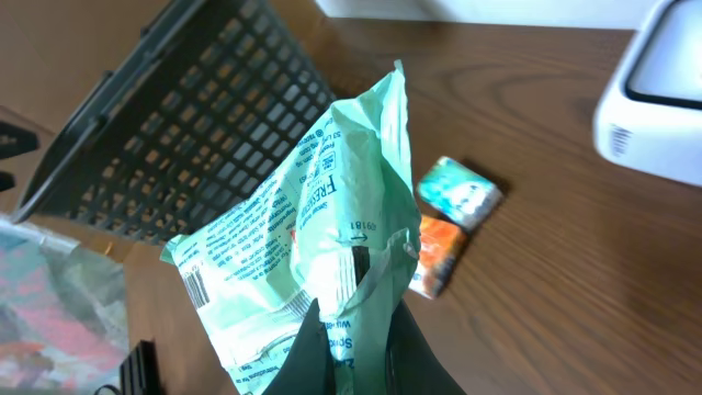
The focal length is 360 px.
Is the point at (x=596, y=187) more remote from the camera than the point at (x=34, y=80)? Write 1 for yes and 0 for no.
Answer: 0
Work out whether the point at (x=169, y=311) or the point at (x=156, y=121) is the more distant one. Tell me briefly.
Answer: The point at (x=169, y=311) is the farther one.
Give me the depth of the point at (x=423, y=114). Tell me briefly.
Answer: The depth is 49.5 cm.
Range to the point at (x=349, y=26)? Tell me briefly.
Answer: I'd estimate 78.6 cm.
